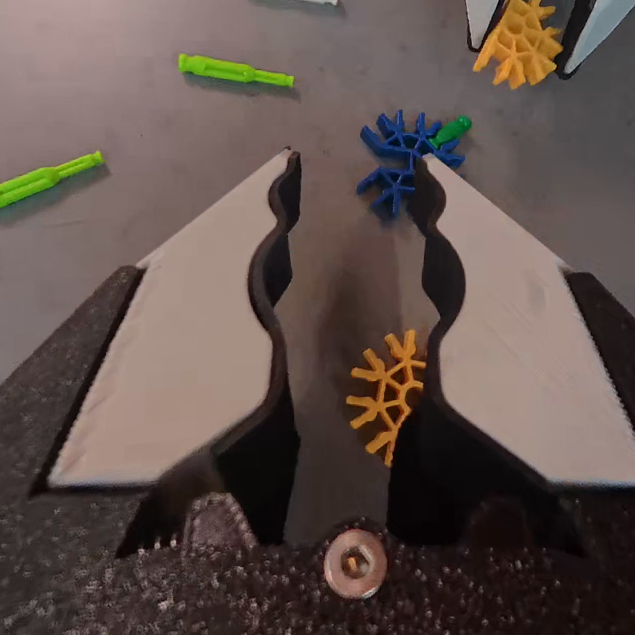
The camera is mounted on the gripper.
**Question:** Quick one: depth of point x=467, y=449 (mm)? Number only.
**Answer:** 73

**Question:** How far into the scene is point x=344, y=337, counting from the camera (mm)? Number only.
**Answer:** 166

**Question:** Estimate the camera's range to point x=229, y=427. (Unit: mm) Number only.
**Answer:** 74

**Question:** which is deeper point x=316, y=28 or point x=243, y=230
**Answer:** point x=316, y=28

